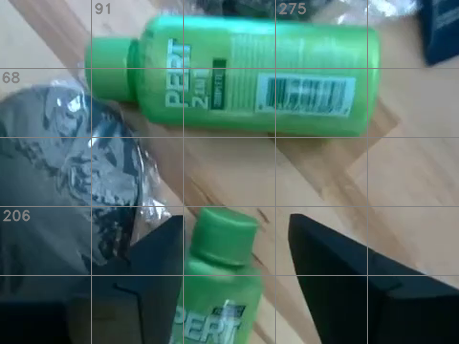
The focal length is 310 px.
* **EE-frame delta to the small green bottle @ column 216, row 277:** 0.9 centimeters to the left, then 1.5 centimeters down, then 0.9 centimeters back
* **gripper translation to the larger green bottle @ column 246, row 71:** 0.1 centimeters to the right, then 5.1 centimeters up, then 1.3 centimeters forward
